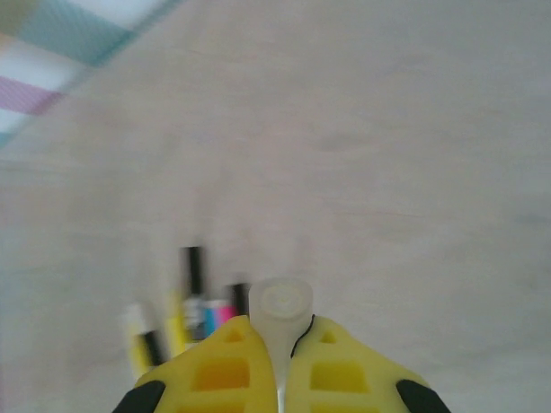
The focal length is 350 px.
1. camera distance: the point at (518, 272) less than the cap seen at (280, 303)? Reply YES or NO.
NO
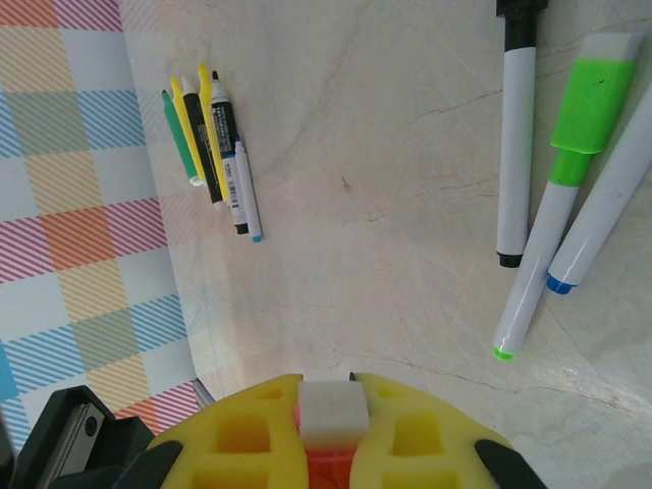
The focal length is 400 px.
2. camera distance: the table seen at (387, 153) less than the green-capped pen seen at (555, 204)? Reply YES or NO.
NO
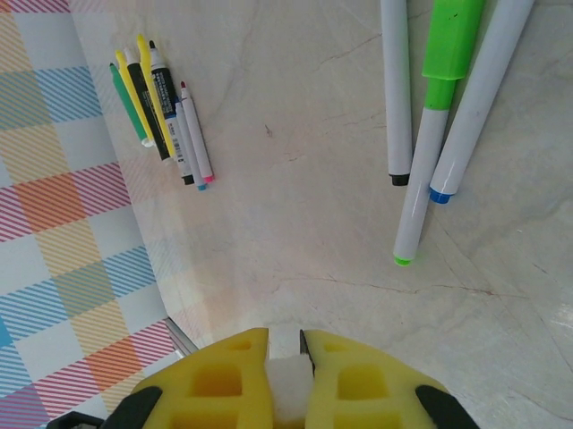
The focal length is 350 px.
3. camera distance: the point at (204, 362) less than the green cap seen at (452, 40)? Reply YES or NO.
YES
